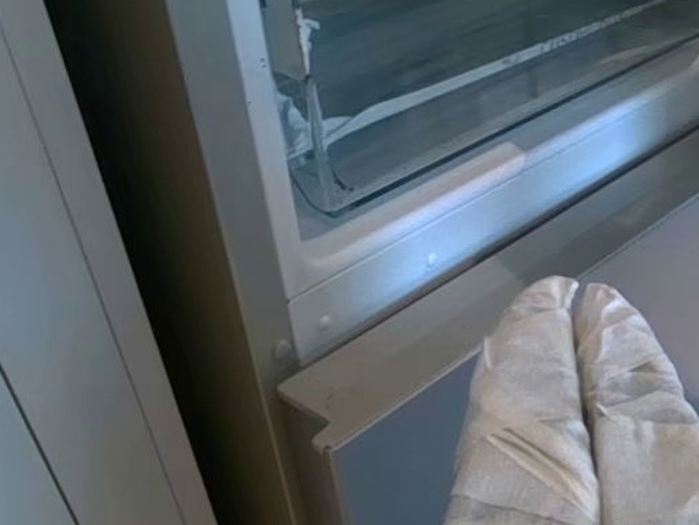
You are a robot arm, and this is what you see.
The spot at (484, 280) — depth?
532 millimeters.
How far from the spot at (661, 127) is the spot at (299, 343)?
352 millimeters.
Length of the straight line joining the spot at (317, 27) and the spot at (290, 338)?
158 millimeters.
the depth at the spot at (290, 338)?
477 millimeters.
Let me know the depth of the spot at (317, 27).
468 millimeters.
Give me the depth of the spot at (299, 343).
484 millimeters.
